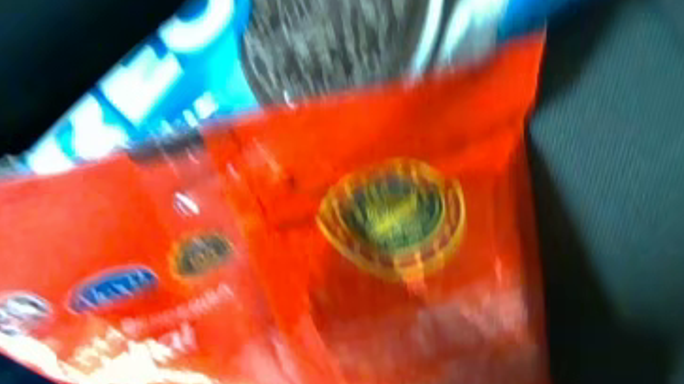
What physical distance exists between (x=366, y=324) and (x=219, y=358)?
0.089 feet

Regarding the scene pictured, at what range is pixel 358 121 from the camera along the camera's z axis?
10.8 cm

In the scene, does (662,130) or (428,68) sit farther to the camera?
(662,130)

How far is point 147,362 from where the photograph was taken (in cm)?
11.2

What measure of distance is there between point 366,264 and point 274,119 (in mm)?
31

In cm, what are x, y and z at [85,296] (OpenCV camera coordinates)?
(-4.4, 1.8, 11.0)

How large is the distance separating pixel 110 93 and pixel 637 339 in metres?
0.121

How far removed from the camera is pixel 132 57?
0.380 feet

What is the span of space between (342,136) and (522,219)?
41mm

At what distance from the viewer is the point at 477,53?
0.106 metres

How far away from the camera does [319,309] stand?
0.360 feet

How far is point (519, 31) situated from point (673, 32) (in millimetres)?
42

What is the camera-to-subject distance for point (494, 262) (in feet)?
0.377

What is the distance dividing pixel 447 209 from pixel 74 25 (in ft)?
0.257

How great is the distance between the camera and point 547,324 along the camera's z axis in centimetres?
13.4

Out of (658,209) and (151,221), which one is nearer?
(151,221)

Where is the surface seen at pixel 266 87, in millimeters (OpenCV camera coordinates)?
(-13, -18, 108)

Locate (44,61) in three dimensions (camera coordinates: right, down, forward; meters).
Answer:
(-0.058, -0.025, 0.126)

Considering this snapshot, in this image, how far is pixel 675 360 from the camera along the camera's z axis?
0.419 ft

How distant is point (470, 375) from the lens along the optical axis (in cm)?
11.2
